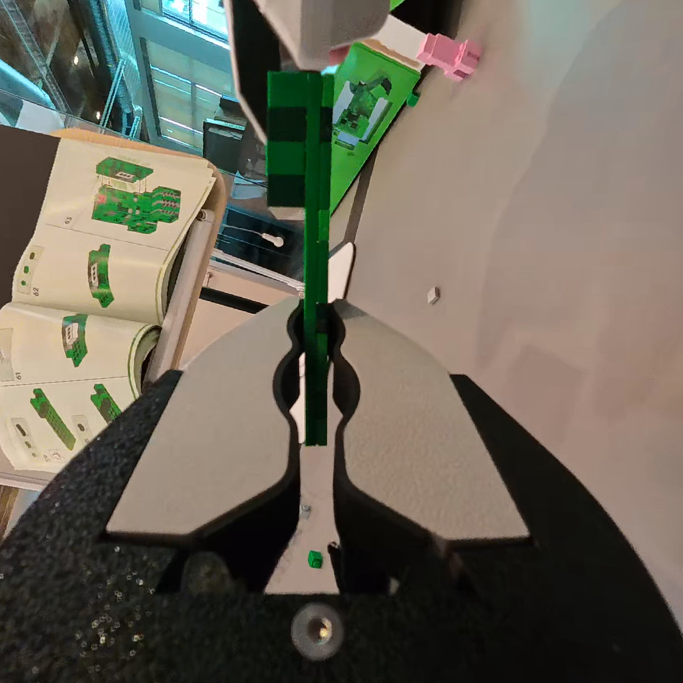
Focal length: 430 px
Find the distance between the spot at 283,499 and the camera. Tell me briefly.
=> In camera coordinates, the spot at 283,499 has a depth of 2.8 in.
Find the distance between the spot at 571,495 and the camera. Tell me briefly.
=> In camera coordinates, the spot at 571,495 has a depth of 2.9 in.
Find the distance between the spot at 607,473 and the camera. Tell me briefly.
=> In camera coordinates, the spot at 607,473 has a depth of 5.5 in.
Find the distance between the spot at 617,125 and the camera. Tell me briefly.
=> In camera coordinates, the spot at 617,125 has a depth of 6.9 in.
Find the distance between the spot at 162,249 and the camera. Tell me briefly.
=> In camera coordinates, the spot at 162,249 has a depth of 16.6 in.
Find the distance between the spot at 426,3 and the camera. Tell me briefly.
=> In camera coordinates, the spot at 426,3 has a depth of 16.2 in.
